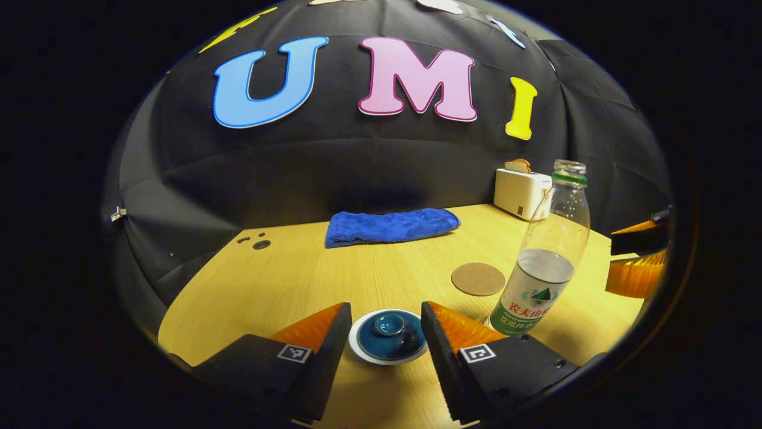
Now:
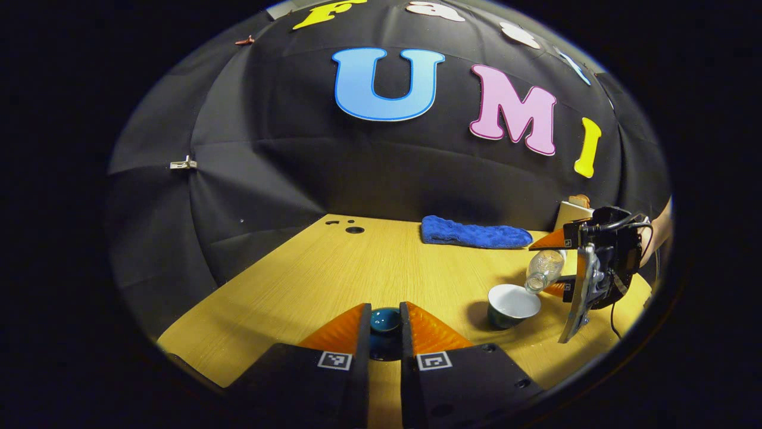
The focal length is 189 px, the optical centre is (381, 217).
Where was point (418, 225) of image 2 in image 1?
[327, 226]
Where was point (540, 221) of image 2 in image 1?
[476, 193]
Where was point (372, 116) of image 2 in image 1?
[248, 122]
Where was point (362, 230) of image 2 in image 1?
[268, 243]
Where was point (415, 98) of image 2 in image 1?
[291, 90]
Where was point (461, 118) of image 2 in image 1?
[349, 100]
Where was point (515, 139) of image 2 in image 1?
[421, 109]
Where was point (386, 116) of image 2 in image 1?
[262, 118]
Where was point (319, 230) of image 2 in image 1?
[229, 251]
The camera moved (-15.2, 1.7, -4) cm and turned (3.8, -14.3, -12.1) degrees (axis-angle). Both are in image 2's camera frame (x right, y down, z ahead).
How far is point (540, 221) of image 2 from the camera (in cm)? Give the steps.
Same point in image 1: (476, 193)
Lens distortion: too large to triangulate
Depth ≈ 56.2 cm
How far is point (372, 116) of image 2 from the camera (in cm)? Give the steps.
Same point in image 1: (248, 122)
Lens distortion: too large to triangulate
Depth ≈ 46.0 cm
